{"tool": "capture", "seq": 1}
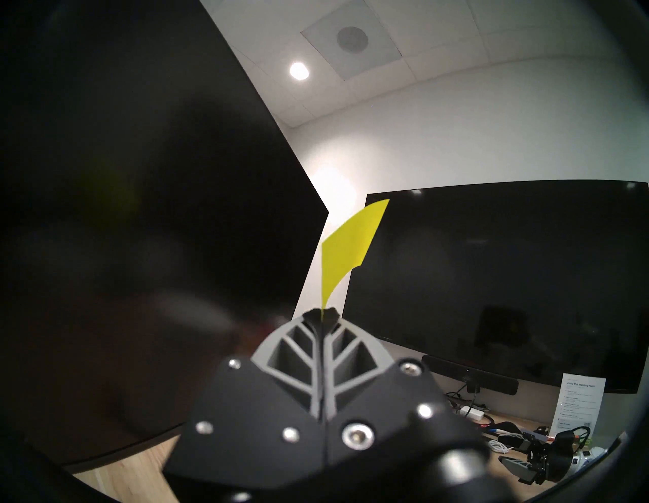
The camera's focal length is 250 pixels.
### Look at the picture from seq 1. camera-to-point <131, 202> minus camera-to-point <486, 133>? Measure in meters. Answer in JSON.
{"result_m": -1.30}

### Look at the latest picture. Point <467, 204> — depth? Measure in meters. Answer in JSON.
{"result_m": 1.29}

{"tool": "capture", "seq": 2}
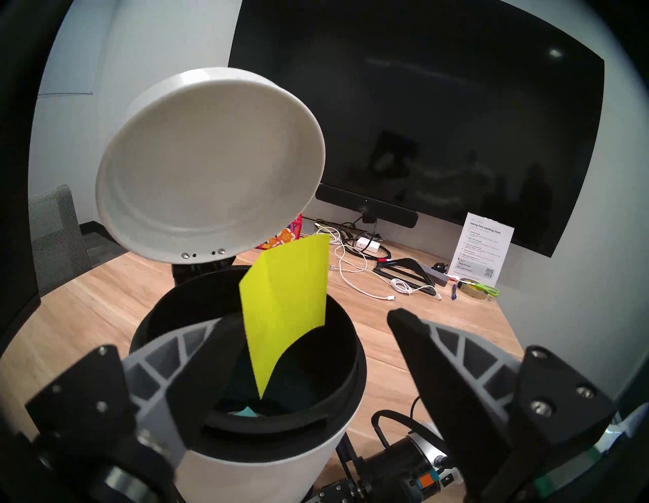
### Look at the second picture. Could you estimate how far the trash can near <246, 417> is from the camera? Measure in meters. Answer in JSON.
{"result_m": 0.11}

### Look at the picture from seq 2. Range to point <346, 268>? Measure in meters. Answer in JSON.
{"result_m": 0.87}

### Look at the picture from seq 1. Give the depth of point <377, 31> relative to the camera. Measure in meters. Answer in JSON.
{"result_m": 1.59}

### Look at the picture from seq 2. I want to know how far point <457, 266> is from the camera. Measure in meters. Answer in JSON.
{"result_m": 1.01}

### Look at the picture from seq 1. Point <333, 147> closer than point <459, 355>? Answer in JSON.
{"result": false}

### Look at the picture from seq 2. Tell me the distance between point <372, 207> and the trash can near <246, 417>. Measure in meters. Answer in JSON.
{"result_m": 1.04}

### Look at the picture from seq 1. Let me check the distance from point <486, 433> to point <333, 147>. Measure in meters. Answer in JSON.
{"result_m": 2.44}

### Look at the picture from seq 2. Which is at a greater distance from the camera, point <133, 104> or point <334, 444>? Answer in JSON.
{"result": "point <334, 444>"}

